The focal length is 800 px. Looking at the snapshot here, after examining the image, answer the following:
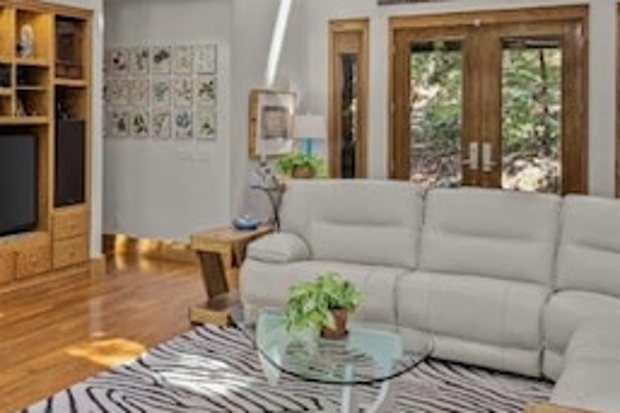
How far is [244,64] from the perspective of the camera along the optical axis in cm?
723

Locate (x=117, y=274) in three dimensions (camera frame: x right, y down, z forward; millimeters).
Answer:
(-1631, 571, 6665)

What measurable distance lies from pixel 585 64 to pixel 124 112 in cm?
412

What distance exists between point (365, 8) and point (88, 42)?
2.79 meters

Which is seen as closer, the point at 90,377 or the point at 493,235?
the point at 90,377

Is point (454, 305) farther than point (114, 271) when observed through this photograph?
No

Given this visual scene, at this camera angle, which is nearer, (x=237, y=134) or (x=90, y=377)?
(x=90, y=377)

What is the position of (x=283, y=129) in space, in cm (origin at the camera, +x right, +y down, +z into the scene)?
(-26, -70, 730)

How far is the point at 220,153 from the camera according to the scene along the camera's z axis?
24.0ft

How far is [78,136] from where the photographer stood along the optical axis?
21.2 ft

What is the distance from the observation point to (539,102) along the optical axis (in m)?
7.49

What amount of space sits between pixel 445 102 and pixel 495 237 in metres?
3.04

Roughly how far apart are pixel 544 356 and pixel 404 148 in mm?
3614

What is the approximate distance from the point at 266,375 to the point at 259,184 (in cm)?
325

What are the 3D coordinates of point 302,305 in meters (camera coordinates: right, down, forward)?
(-0.05, 0.42, 3.56)

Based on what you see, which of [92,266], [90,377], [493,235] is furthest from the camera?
[92,266]

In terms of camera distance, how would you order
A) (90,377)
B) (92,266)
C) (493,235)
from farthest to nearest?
(92,266)
(493,235)
(90,377)

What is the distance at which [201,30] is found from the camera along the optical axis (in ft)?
23.7

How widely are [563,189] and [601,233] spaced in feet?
9.22

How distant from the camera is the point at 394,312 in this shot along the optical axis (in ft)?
15.5

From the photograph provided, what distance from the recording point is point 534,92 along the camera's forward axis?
7.49 meters

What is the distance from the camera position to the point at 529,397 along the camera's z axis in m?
4.25

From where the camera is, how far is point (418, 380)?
4360mm
